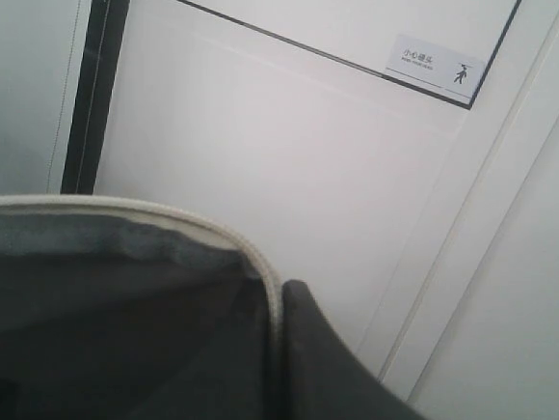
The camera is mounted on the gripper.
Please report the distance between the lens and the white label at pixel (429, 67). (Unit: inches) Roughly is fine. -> ~29 inches
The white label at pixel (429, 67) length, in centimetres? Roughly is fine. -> ~14 centimetres
